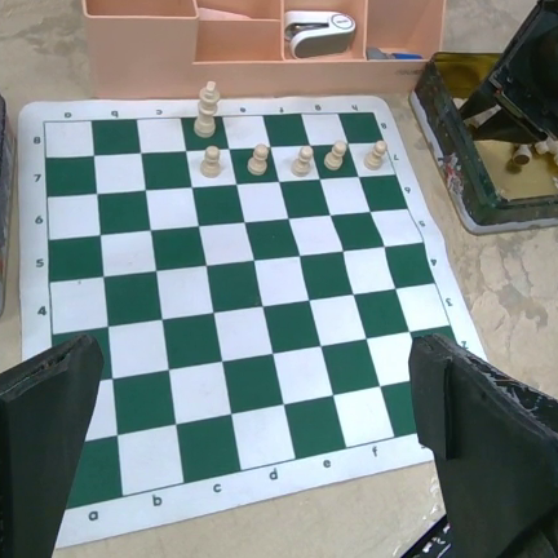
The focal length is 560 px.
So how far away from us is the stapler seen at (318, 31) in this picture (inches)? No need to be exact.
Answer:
20in
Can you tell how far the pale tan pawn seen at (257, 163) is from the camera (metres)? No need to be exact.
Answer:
0.47m
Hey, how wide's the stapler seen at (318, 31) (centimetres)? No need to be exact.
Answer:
4cm
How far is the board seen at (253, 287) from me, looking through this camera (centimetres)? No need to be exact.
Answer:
42cm
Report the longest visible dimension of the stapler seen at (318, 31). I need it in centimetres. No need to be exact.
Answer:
6cm
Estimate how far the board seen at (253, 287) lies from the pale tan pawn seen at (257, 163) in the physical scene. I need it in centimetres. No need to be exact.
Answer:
11cm
